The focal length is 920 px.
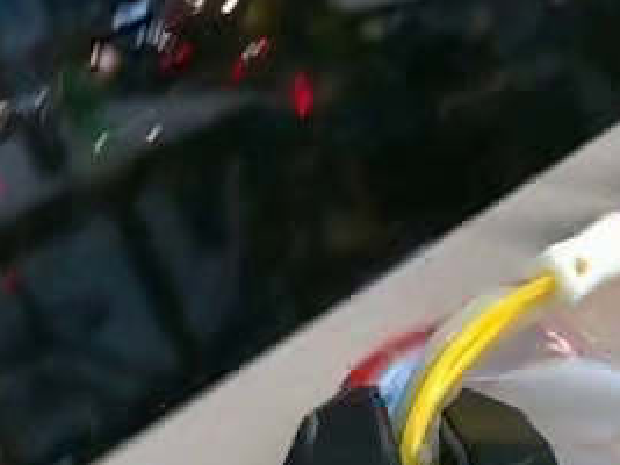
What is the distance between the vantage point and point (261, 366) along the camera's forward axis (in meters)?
0.585

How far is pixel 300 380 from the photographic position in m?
0.550

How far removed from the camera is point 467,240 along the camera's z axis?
2.187ft

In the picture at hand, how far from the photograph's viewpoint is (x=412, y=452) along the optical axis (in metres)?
0.084

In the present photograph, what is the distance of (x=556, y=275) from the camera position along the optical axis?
9.7 centimetres

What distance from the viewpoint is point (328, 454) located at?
7.8 centimetres

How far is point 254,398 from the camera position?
54.4 cm

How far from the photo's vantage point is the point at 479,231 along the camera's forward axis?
0.678 meters
